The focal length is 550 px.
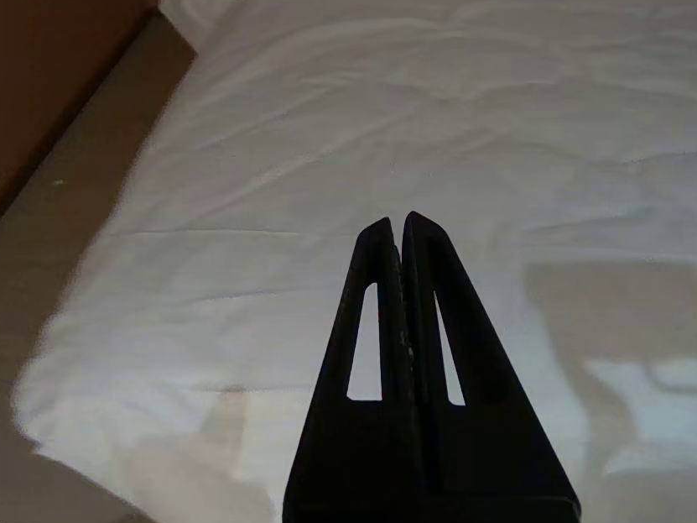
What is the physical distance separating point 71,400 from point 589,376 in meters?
0.40

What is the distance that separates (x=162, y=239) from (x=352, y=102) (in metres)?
0.29

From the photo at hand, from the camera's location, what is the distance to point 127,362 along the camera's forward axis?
42.9 centimetres

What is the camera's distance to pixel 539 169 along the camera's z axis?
55.8cm

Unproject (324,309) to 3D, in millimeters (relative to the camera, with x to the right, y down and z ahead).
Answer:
(-19, 38, 439)

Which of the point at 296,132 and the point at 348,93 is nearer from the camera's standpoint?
the point at 296,132

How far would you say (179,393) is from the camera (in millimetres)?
423

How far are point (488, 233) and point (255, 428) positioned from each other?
0.26 m

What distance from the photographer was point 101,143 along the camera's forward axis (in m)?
1.67

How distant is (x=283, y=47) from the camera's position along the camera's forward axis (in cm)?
77.0

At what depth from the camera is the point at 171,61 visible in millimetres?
1990

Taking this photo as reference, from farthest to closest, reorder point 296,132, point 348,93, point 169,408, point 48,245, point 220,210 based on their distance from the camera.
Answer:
point 48,245, point 348,93, point 296,132, point 220,210, point 169,408

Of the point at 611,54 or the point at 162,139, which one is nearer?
the point at 162,139

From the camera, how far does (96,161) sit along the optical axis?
5.309 ft

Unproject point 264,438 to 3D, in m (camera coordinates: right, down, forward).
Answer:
(-0.063, 0.134, 0.411)

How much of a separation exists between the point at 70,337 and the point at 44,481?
2.399 ft

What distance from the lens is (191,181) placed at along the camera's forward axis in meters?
0.56

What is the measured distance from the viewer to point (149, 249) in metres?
0.49

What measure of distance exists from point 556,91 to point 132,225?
0.52 meters

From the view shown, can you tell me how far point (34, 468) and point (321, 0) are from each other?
992mm

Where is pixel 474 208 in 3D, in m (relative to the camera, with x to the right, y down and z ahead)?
(0.119, -0.050, 0.513)

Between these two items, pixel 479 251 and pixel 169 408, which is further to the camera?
pixel 479 251

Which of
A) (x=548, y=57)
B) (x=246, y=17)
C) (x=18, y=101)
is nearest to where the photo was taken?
(x=548, y=57)
